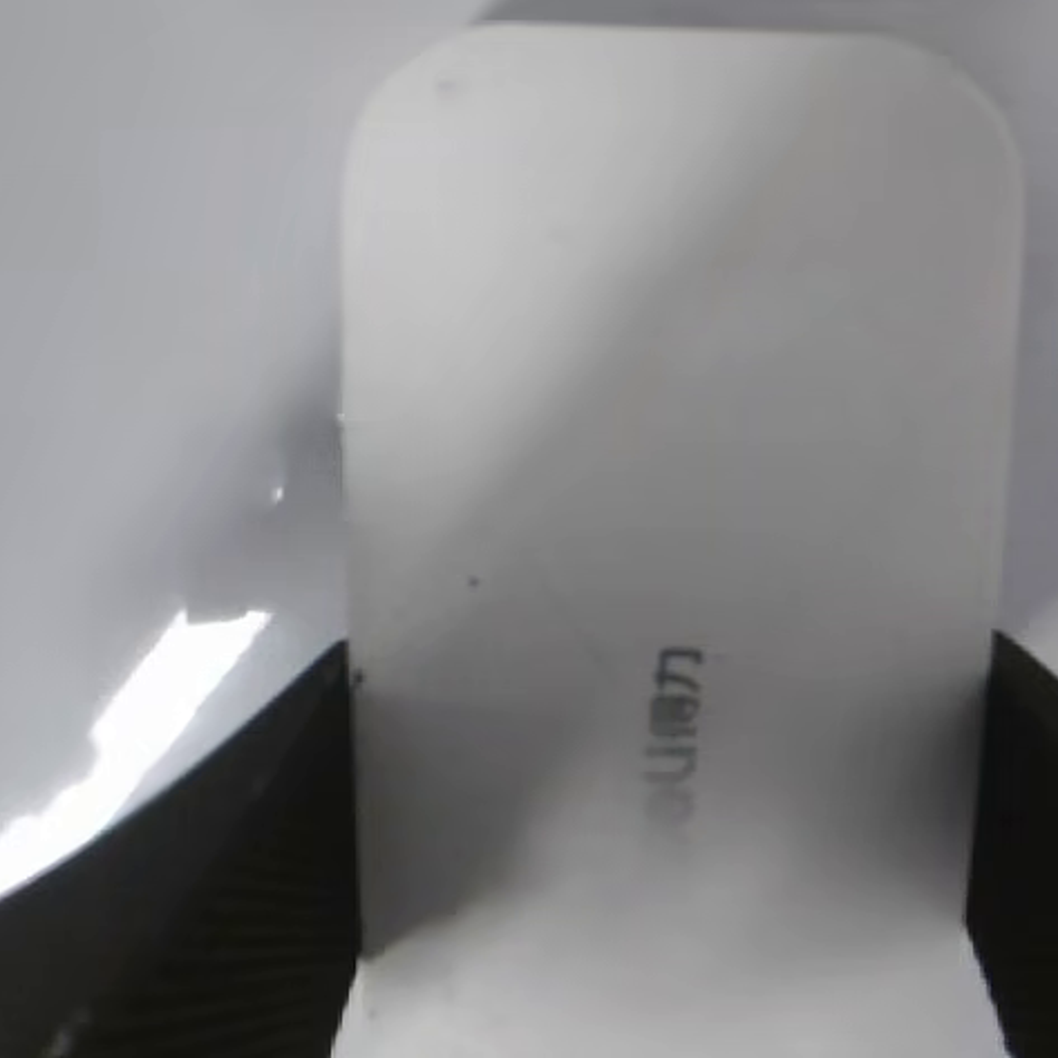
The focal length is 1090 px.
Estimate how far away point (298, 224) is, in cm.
13.0
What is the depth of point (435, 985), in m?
0.108
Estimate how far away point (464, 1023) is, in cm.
10.8
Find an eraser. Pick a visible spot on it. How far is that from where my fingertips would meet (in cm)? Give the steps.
Where the fingertips would meet: pixel (665, 710), depth ≈ 12.1 cm
Eraser: pixel (676, 524), depth ≈ 10.0 cm
Forward = object depth - fingertip depth = 10.0 - 12.1 = -2.1 cm
Right of the fingertips ≈ 0.1 cm
Down from the fingertips ≈ -2.1 cm
Straight-line distance = √(forward² + right² + down²) = √((-2.1)² + 0.1² + (-2.1)²) = 3.0 cm
